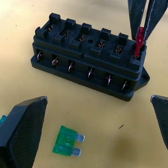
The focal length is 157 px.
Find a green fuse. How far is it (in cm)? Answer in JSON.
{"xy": [67, 140], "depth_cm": 10.7}
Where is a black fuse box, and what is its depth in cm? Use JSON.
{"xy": [88, 66], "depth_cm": 13.1}
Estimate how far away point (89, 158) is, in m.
0.104
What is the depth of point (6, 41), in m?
0.166
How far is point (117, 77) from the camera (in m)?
0.125
